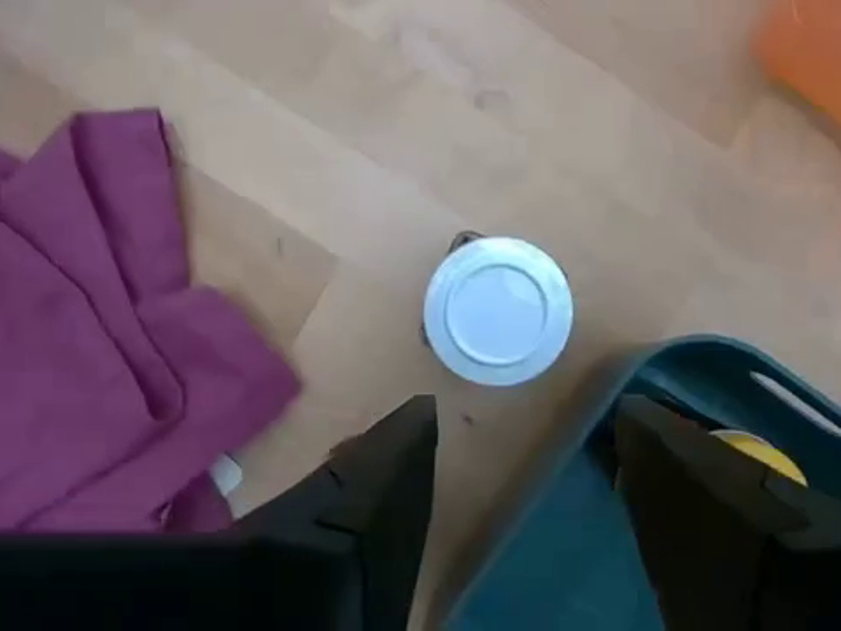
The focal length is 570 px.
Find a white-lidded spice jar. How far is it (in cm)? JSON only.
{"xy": [500, 311], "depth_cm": 16.8}
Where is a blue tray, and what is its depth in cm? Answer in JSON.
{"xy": [785, 412], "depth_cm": 25.8}
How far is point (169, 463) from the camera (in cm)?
24.5
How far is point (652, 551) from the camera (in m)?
0.088
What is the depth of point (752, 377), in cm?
25.6
